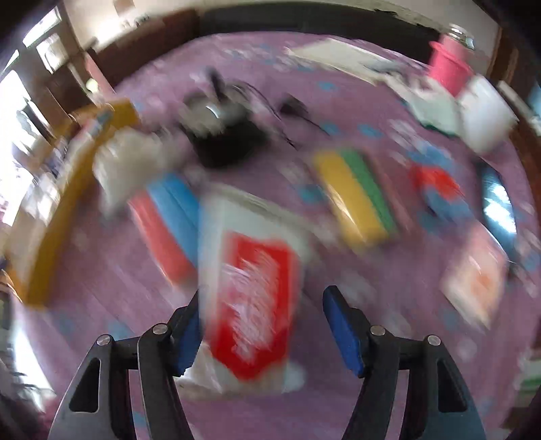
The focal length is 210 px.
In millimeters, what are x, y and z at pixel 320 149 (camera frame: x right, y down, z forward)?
(49, -78, 178)

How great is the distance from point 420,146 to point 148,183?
0.952 feet

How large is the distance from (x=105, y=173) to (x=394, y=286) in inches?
10.43

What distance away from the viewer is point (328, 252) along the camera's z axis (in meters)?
0.140

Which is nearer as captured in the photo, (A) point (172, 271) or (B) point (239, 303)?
(B) point (239, 303)

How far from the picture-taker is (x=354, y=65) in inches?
10.23

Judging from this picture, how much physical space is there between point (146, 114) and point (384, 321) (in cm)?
37.9

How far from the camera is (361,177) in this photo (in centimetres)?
14.2

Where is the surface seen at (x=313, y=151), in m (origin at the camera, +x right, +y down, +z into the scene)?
(0.042, -0.075, 0.177)

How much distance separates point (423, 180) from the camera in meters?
0.143

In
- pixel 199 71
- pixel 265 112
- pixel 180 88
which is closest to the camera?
pixel 265 112

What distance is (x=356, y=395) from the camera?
97 mm

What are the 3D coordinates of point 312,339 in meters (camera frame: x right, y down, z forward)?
(0.029, 0.067, 0.117)

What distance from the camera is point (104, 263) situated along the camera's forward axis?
148mm

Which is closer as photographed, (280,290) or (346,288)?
(280,290)

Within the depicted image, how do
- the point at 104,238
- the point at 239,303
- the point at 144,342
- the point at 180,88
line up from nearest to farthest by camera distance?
the point at 144,342
the point at 239,303
the point at 104,238
the point at 180,88

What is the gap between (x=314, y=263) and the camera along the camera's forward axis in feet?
0.450

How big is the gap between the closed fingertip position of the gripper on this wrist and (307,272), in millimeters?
29

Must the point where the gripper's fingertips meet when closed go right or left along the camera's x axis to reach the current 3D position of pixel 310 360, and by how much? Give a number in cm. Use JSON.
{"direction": "right", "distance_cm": 2.6}

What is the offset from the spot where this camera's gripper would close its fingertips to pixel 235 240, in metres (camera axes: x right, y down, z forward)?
(-0.019, -0.033, -0.016)

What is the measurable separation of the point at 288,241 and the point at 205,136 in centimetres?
9.8

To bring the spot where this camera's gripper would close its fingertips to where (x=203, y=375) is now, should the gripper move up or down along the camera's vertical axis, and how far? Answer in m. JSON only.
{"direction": "down", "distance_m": 0.059}

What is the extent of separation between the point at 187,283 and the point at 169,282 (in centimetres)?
1.6

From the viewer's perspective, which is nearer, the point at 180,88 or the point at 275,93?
the point at 275,93

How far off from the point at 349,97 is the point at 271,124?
12.3 cm

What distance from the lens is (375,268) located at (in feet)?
0.433

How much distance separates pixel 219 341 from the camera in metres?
0.085
